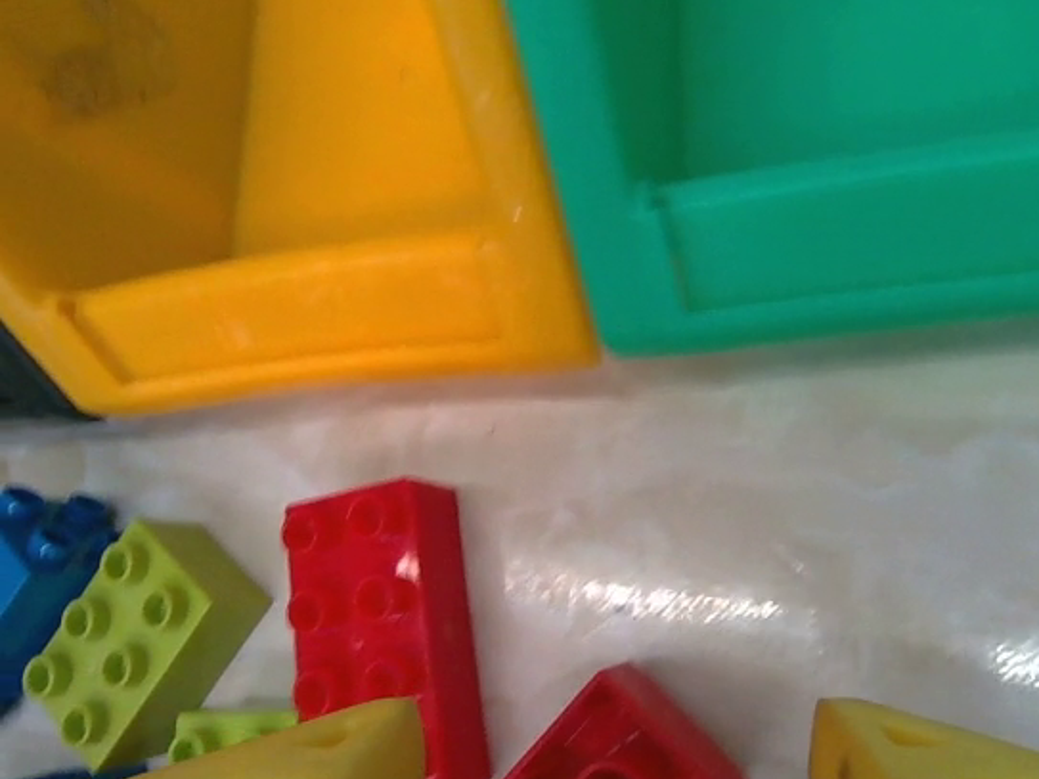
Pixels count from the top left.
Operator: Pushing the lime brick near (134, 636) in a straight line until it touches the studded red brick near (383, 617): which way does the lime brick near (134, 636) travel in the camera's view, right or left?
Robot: Right
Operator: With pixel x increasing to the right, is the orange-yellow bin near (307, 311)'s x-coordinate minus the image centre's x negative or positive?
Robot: Negative
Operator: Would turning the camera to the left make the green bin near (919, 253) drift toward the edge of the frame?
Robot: Yes
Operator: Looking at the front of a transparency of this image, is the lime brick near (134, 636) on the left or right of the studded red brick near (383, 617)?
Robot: Left
